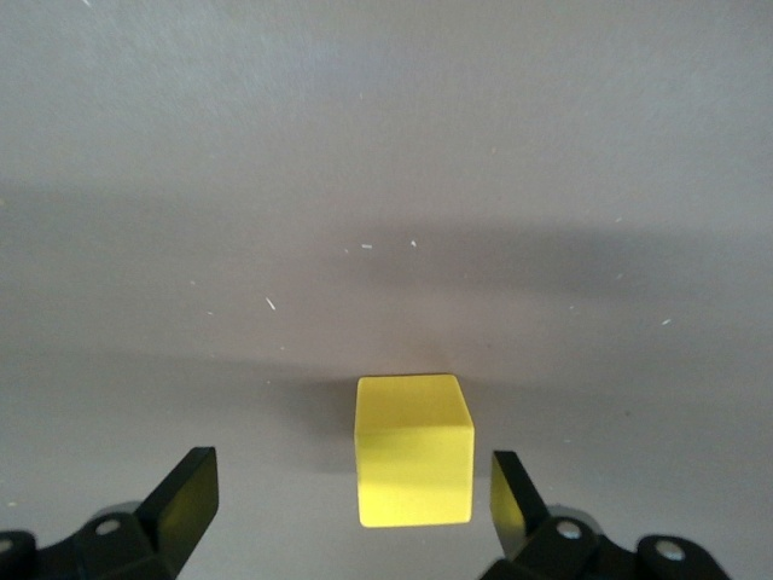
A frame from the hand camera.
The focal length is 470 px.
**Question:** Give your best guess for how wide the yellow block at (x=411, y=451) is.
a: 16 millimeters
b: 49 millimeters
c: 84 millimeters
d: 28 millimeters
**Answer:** b: 49 millimeters

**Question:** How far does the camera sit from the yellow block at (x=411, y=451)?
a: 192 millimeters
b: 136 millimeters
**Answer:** a: 192 millimeters

